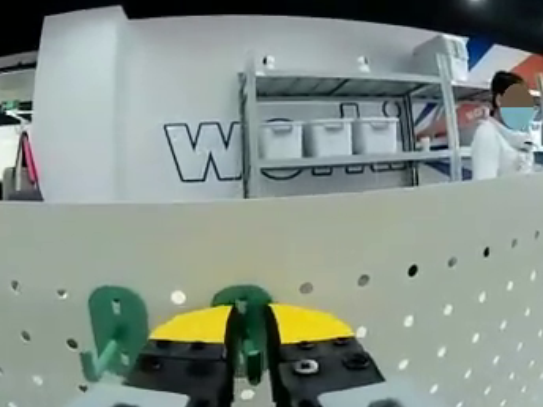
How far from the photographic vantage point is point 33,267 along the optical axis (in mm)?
117

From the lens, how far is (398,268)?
0.468 feet

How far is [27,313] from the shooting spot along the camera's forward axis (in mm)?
117

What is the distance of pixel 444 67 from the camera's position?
7.061ft

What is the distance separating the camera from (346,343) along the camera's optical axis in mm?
80

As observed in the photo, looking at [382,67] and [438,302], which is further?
[382,67]

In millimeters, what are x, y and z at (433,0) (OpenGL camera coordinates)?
(1746, 2000, -2695)

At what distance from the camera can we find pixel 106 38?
2.10 metres

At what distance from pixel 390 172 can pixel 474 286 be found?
278.9 cm

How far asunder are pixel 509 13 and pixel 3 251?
460.4 cm

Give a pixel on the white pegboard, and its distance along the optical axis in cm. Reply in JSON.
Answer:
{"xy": [474, 284], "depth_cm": 15.2}

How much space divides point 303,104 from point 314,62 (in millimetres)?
415

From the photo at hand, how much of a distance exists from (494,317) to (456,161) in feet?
7.76

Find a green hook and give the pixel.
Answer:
(242,317)

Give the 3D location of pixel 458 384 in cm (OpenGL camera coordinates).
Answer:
(11.3, -11.3, -15.7)

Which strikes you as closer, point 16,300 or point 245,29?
point 16,300

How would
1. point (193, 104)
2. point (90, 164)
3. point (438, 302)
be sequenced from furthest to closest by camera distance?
point (193, 104)
point (90, 164)
point (438, 302)

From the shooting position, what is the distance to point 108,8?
208.2 centimetres

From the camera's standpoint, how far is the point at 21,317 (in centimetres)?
11.7
